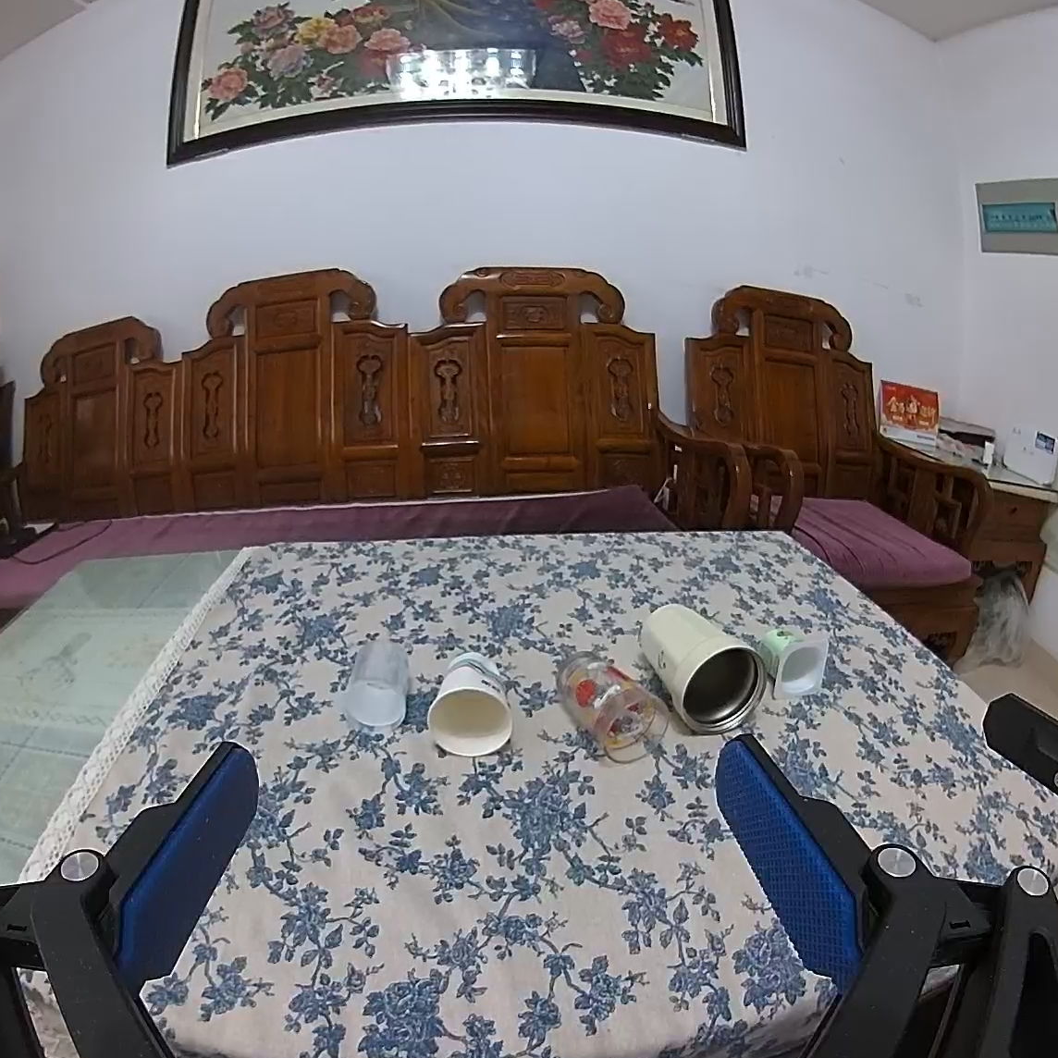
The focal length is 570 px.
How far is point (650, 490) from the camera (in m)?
1.545
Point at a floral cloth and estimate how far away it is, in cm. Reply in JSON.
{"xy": [536, 928], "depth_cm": 32.0}
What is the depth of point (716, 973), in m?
0.273
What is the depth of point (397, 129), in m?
1.244
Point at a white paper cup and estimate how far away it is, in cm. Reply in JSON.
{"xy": [470, 720], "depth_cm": 47.0}
